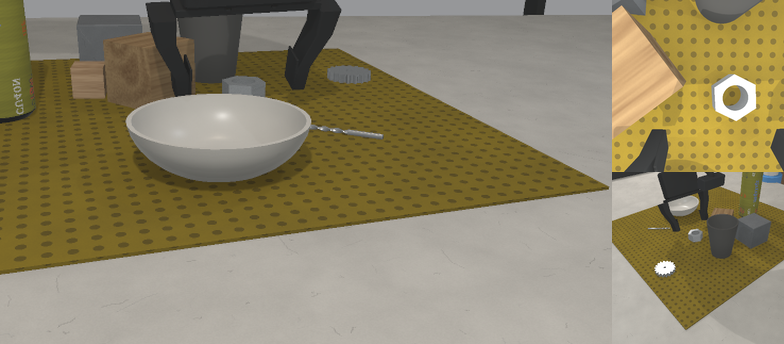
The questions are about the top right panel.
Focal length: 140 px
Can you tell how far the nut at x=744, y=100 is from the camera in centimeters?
11.8 centimetres from the camera.
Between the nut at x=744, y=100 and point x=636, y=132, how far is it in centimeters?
Roughly 10.0 centimetres in a straight line.
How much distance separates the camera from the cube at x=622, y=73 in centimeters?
7.2 centimetres, roughly.
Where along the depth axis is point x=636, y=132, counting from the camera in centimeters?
Looks like 12.7 centimetres.
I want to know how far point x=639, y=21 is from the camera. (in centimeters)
Close to 11.8 centimetres.
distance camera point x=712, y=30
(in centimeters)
Roughly 12.2 centimetres.
